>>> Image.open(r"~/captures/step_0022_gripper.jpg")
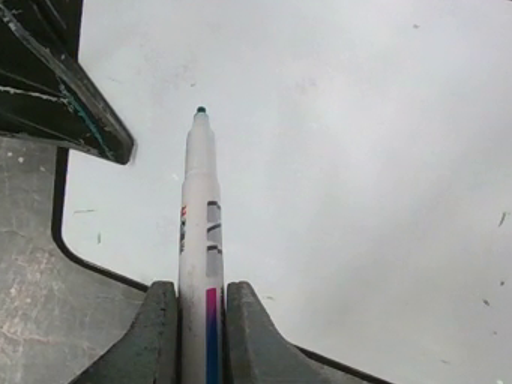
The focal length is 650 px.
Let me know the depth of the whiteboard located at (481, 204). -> Approx. 0.267 m.
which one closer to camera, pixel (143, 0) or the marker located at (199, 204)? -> The marker located at (199, 204).
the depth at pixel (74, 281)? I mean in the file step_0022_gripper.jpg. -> Approx. 0.364 m.
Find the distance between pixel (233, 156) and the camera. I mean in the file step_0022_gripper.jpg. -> Approx. 0.275 m.
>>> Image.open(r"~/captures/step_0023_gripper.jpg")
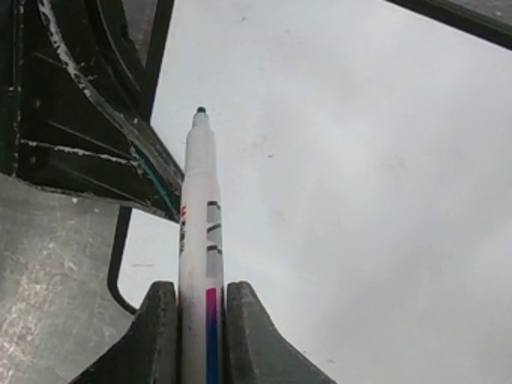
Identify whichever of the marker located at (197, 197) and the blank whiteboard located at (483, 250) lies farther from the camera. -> The blank whiteboard.
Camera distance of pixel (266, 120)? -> Approx. 0.235 m.
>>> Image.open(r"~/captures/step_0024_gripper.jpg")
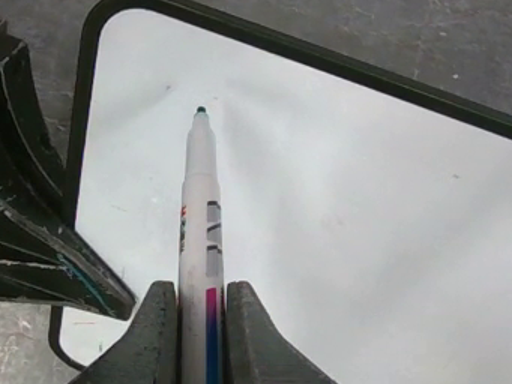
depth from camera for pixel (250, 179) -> Approx. 0.218 m.
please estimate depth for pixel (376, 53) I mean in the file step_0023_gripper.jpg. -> Approx. 0.209 m.
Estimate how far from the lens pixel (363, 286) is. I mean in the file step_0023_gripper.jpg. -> Approx. 0.277 m.
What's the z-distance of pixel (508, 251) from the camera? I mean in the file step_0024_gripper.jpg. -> Approx. 0.220 m.
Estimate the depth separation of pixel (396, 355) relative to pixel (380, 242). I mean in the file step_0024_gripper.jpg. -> Approx. 0.039 m.
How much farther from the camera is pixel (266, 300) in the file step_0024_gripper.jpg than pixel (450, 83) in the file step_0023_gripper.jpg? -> 0.047 m.
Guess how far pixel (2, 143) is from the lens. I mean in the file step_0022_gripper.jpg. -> Approx. 0.371 m.
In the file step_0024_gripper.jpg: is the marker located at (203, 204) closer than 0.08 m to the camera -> No.
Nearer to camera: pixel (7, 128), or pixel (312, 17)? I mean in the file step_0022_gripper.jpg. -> Pixel (312, 17).
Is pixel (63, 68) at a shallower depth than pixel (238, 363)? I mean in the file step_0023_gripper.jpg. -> No.
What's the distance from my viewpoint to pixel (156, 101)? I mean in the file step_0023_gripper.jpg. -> Approx. 0.241 m.
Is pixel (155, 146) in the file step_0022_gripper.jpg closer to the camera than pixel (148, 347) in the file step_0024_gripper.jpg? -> No.
